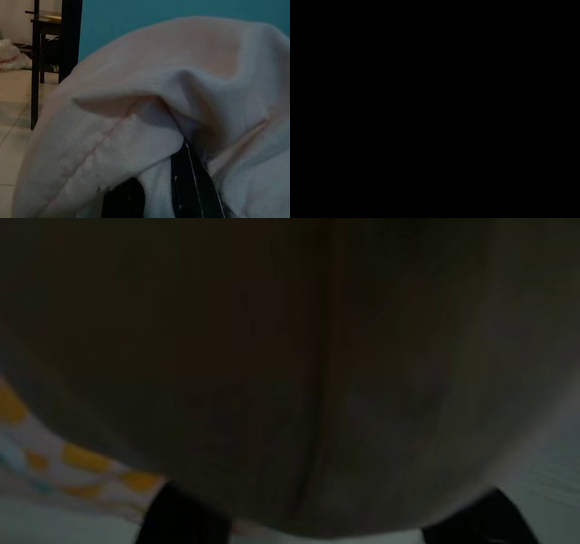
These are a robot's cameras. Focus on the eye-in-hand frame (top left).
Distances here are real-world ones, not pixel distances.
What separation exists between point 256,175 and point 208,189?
2.1 cm

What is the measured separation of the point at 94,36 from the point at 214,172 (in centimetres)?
38.5

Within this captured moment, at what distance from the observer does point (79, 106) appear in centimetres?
6.8

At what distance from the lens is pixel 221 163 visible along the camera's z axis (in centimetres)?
8.3

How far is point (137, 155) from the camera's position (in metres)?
0.069

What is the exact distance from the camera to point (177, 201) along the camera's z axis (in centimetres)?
6.6

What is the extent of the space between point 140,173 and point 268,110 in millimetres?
49

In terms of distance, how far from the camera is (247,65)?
0.080m

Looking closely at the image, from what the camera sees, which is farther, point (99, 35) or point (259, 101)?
point (99, 35)

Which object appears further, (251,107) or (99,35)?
(99,35)

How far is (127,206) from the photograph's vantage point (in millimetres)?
65

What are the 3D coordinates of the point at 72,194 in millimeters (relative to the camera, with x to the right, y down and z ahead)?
(-19, 22, 65)

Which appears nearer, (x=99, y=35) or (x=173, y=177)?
(x=173, y=177)

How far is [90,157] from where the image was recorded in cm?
6.6

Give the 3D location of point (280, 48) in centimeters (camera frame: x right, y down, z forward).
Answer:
(4.5, -2.0, 8.5)

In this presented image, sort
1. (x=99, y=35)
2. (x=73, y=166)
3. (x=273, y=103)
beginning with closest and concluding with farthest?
(x=73, y=166)
(x=273, y=103)
(x=99, y=35)

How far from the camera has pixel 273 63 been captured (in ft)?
0.284

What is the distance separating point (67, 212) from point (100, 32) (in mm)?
391

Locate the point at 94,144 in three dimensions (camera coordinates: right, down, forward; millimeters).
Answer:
(-13, 9, 66)

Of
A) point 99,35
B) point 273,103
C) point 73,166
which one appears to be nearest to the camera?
point 73,166

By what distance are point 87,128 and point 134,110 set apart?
0.014 metres

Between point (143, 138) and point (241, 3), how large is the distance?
0.434 meters

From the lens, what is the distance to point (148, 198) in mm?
69
